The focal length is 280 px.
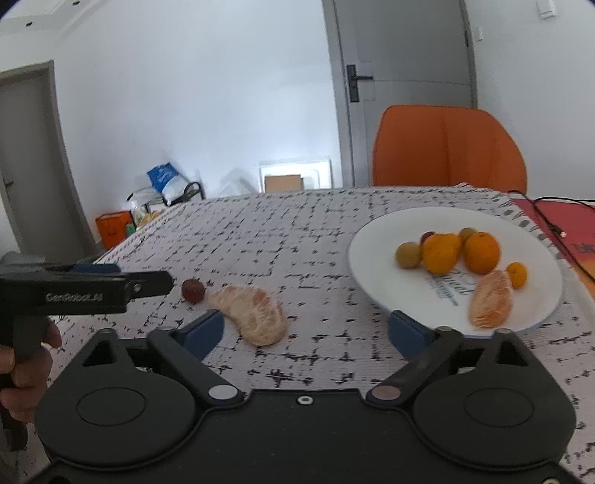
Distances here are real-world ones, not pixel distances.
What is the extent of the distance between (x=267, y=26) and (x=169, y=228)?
156.0 cm

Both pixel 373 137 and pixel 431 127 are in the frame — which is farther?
pixel 373 137

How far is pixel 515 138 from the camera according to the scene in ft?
3.14

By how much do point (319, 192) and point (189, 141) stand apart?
1636 millimetres

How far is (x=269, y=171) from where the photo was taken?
1.74 meters

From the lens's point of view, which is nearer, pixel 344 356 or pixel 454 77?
pixel 344 356

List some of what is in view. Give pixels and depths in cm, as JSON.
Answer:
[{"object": "peeled pale-orange pomelo wedge", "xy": [253, 317], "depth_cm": 21.2}]

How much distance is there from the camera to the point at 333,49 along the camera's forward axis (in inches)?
51.59

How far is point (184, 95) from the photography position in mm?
1594

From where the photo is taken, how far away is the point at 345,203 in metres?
0.43

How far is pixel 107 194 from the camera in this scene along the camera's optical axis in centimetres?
208.2

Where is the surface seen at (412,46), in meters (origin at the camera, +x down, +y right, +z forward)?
(-1.152, 0.623, 1.213)

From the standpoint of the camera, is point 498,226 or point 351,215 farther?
point 351,215

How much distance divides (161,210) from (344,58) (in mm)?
1630

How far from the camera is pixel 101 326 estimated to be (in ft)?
0.77

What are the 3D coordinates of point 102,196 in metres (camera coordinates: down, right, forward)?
(-0.474, -1.936, 2.102)

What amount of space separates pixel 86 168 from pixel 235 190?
1.74m

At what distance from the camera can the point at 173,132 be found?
1.74 metres
